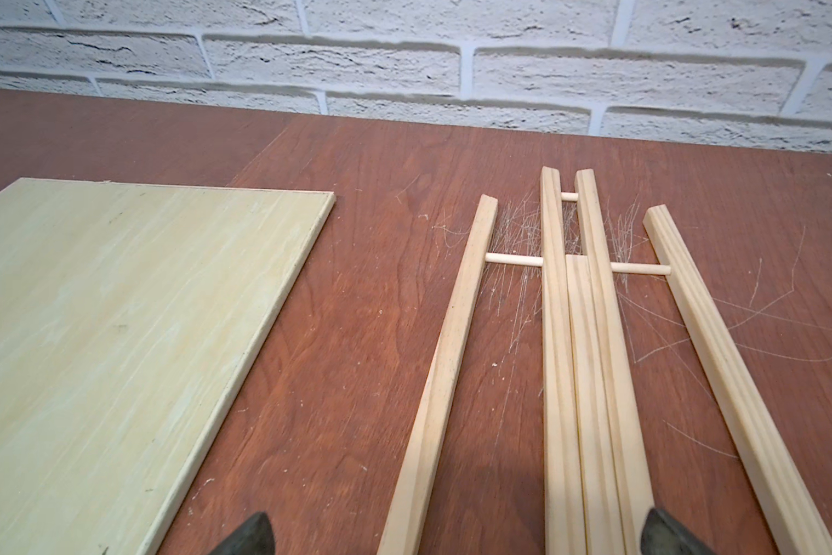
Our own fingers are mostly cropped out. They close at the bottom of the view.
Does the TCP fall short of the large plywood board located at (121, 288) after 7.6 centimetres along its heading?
yes

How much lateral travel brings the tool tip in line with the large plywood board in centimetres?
The sideways correction needed to align the end effector with the large plywood board is 23.1 centimetres left.

